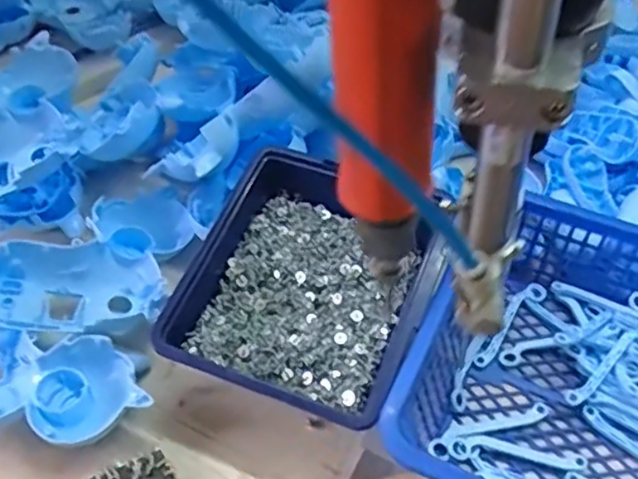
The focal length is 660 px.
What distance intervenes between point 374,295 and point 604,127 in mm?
241

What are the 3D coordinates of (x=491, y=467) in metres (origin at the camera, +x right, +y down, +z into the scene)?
(0.101, 0.133, 0.384)

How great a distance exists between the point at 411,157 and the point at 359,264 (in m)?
0.228

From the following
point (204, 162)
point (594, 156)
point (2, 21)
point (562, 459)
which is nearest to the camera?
point (562, 459)

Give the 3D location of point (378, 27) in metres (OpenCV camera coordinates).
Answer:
(0.016, -0.058, 0.180)

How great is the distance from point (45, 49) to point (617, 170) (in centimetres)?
45.5

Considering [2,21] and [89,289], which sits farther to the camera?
[2,21]

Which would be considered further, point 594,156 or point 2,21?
point 2,21

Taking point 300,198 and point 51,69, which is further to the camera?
point 51,69

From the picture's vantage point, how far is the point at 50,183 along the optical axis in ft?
1.625

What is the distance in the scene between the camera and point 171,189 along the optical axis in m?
0.510

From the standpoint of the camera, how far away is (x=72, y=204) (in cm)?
51.4

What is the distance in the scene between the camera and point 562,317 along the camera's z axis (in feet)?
1.508

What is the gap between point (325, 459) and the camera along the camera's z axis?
39.3 centimetres

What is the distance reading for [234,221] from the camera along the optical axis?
438 millimetres

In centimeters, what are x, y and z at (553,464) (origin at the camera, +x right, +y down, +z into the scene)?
(13.7, 13.2, 38.7)

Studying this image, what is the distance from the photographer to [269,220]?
0.457m

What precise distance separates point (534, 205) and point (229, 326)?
0.222 meters

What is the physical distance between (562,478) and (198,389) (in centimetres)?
22.8

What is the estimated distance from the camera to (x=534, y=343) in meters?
0.440

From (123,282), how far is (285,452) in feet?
0.551

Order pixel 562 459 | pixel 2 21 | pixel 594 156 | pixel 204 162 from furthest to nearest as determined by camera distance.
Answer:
pixel 2 21 > pixel 594 156 > pixel 204 162 > pixel 562 459

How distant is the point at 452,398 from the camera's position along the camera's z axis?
1.339 ft
